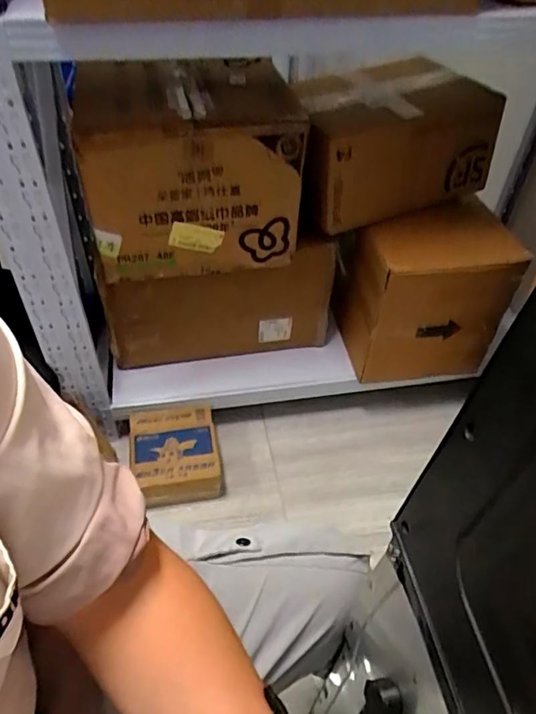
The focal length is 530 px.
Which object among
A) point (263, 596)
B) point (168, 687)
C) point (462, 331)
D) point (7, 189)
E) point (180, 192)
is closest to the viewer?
point (168, 687)

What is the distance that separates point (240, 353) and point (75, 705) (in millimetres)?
1030

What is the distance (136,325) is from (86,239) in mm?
332

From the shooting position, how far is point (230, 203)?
40.50 inches

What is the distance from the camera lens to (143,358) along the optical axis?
4.408 feet

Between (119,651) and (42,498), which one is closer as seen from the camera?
(42,498)

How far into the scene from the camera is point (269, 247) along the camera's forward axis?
1.100 meters

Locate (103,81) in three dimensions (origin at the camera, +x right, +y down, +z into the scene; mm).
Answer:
(-314, -526, 1005)

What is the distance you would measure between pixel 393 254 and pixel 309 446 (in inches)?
22.03

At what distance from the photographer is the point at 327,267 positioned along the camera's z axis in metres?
1.254

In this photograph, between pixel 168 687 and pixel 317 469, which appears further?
pixel 317 469

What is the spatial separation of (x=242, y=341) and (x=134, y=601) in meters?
1.049

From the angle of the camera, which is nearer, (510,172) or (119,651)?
(119,651)

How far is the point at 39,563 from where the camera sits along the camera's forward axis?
0.935ft

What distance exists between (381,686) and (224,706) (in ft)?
0.481

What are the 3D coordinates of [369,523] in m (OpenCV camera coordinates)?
(0.235, 0.387, 1.227)

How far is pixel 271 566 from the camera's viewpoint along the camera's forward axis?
56.2cm

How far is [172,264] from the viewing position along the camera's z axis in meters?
1.084

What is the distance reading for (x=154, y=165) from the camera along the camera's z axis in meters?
0.924

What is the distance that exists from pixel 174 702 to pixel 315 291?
1064 mm

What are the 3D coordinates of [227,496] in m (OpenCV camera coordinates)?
(-0.096, 0.332, 1.253)

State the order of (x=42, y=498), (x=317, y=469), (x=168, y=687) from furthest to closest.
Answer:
(x=317, y=469) > (x=168, y=687) > (x=42, y=498)

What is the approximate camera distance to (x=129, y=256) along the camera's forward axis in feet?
3.398
